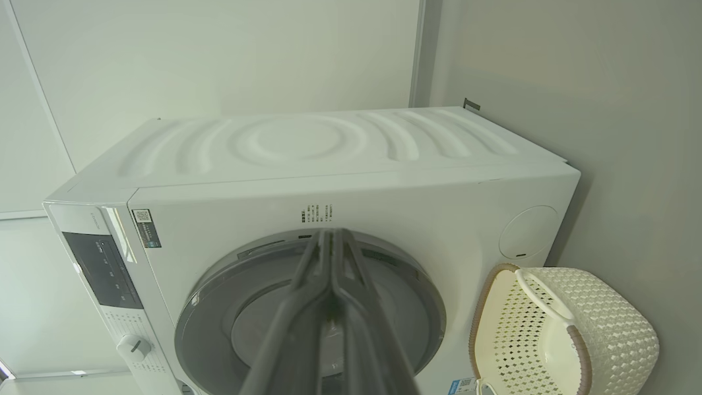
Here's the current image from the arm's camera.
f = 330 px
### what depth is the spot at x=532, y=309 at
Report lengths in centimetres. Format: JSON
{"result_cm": 62.0}

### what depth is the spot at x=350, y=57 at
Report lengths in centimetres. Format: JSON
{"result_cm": 96.3}

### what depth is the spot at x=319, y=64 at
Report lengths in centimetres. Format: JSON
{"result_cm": 95.6}

